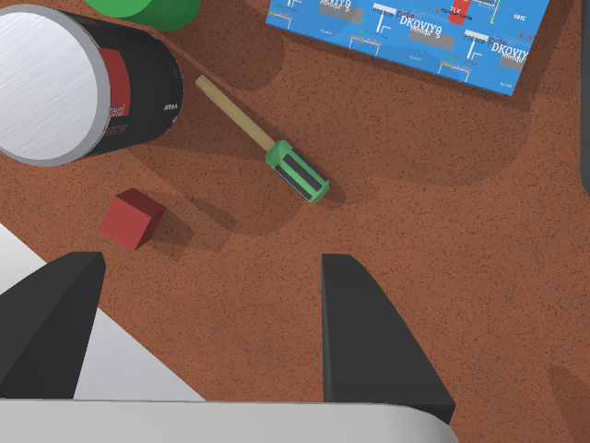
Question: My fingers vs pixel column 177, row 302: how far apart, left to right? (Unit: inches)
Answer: left: 2.7 in

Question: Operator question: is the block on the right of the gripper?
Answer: no

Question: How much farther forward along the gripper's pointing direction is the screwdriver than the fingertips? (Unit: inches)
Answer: ~7.5 in

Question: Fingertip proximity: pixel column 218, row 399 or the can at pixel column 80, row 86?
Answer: the can at pixel column 80, row 86

